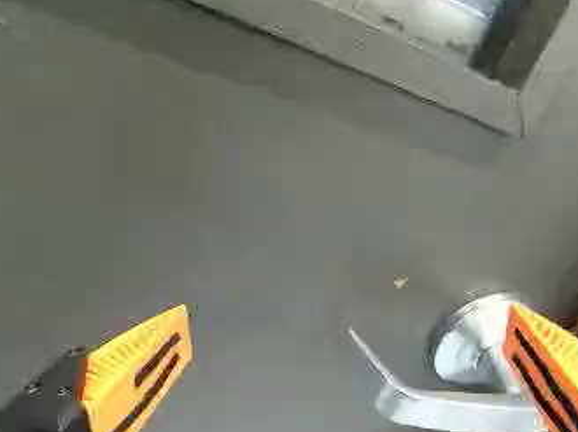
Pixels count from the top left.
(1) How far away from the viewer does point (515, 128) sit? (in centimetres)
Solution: About 20.7 cm.
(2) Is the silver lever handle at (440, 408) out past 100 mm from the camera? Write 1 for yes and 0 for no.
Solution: 1
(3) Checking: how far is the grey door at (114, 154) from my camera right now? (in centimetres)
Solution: About 20.6 cm.
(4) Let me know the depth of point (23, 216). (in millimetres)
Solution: About 219 mm.
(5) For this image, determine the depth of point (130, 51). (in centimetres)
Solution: About 18.6 cm.
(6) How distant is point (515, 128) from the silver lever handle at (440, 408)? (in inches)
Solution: About 6.2 in.
